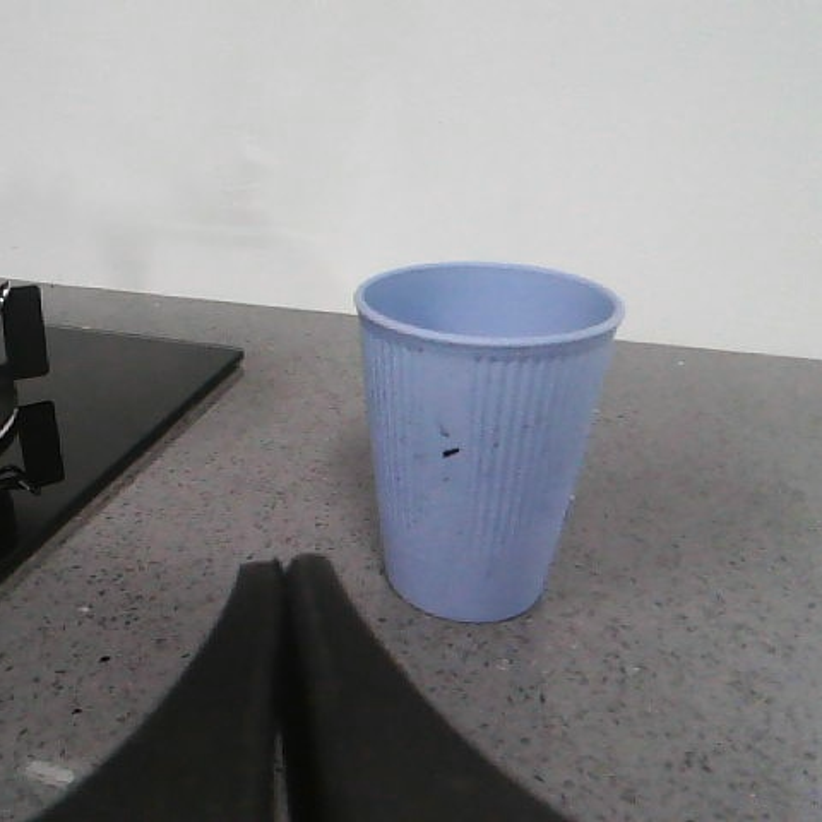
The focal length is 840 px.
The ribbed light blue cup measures 6 cm across.
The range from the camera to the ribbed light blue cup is 23 cm.
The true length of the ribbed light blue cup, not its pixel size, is 12 cm.
